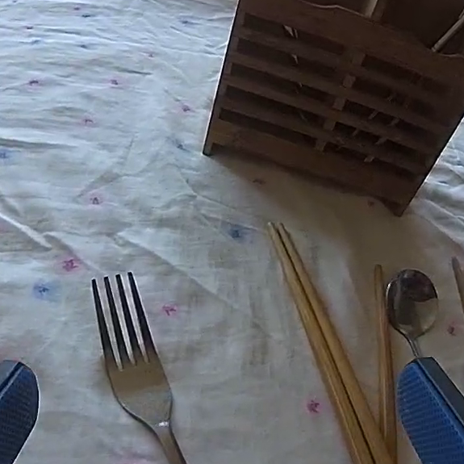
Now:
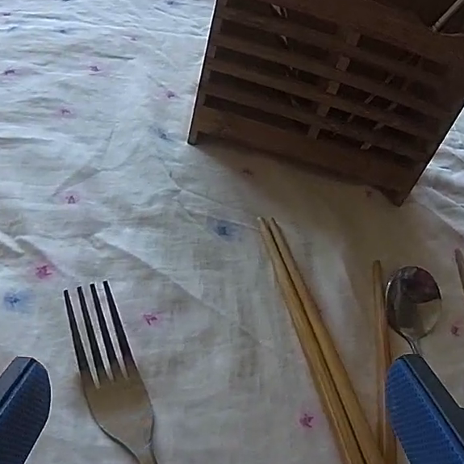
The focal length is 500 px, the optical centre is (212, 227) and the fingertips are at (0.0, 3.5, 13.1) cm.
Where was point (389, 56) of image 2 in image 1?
[392, 76]
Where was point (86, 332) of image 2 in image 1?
[111, 320]
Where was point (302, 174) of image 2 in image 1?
[309, 185]
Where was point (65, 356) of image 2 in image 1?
[91, 341]
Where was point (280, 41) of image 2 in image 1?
[291, 60]
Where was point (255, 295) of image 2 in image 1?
[265, 292]
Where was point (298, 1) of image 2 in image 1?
[309, 23]
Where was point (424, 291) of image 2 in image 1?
[422, 291]
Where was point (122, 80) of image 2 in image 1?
[140, 93]
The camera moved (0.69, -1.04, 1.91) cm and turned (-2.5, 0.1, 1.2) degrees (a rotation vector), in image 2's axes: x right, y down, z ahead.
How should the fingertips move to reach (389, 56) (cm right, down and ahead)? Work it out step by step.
In image 1: (392, 76)
Lens distortion: too large to triangulate
Depth ≈ 23.6 cm
Right of the camera ≈ 9.1 cm
Down from the camera ≈ -8.8 cm
From the fingertips = (right, down, depth) - fingertips = (9.1, -8.8, 23.6) - (0.0, 3.5, 13.1) = (9.1, -12.3, 10.5) cm
If I closed now, would that point be between the fingertips? no
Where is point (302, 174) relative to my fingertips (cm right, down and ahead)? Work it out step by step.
In image 1: (309, 185)
Lens distortion: small
With the camera's turn undone = (309, 185) rotated by (2.5, -0.1, -1.2) degrees = (307, 161)
Parallax in y = 161 - 174 = -13 px
Pixels from centre = 161 - 227 = -66 px
Depth = (focal length · move down - pixels from centre · move ahead) / parallax = (500 · (-1.04) - (-66) · 1.91) / (-13) = (-520 - (-126.06)) / (-13) = -393.94 / (-13) = 30.3 cm
Right of the camera = (x - centre x) · depth / focal length = (302 - 212) · 30.3 / 500 = 5.5 cm
Down from the camera = (y - centre y) · depth / focal length = (174 - 227) · 30.3 / 500 = -3.2 cm
From the fingertips = (right, down, depth) - fingertips = (5.5, -3.2, 30.3) - (0.0, 3.5, 13.1) = (5.5, -6.7, 17.2) cm
If I closed now, would that point be between the fingertips? no
